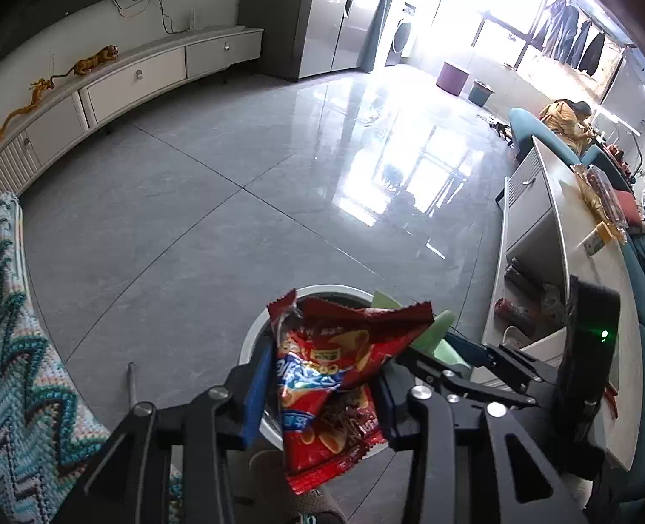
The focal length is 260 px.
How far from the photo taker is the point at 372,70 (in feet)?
6.251

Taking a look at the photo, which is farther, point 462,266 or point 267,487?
point 462,266

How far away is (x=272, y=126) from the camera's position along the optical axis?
106.3cm

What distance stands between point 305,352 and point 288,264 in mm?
586

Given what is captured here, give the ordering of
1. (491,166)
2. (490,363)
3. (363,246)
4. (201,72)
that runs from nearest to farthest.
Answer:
(490,363) → (363,246) → (201,72) → (491,166)

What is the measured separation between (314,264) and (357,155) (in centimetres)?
59.3

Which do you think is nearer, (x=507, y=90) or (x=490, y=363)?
(x=490, y=363)

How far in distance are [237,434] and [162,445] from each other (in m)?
0.032

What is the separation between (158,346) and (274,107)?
1220 mm

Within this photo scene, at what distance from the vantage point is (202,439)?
0.059 metres

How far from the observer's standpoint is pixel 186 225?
702 mm

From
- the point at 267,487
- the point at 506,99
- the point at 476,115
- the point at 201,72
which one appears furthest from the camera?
the point at 506,99

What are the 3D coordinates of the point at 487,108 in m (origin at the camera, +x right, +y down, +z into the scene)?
(2.119, -2.010, 2.440)

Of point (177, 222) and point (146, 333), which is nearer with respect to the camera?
point (146, 333)

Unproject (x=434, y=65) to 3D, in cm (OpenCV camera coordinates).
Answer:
(145.6, -258.0, 245.3)

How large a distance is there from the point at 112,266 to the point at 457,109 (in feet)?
8.855

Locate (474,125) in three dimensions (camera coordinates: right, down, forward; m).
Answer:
(1.313, -1.199, 1.759)

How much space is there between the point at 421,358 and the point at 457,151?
1569mm

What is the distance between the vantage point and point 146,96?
0.916 metres

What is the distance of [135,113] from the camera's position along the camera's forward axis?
1.031 metres

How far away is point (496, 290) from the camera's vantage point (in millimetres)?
597

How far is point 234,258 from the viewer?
2.214ft

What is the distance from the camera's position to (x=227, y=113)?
1094 millimetres
